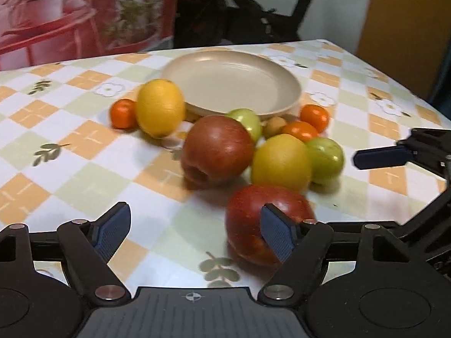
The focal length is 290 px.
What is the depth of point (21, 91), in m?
0.390
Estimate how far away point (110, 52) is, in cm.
108.7
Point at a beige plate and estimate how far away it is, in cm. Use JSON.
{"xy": [234, 84], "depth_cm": 41.4}
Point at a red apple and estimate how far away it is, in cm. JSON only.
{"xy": [242, 220], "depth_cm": 17.8}
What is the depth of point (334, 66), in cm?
52.3
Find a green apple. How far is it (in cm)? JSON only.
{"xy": [325, 159], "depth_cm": 24.9}
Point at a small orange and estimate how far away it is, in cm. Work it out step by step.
Pixel: (124, 113)
Endpoints: (120, 98), (124, 130)
Span in pixels = √((124 − 120)² + (130 − 98)²) = 32 px
Actual span ≈ 3.7 cm
Depth = focal length × actual span / span in pixels = 290 × 3.7 / 32 = 33.5 cm
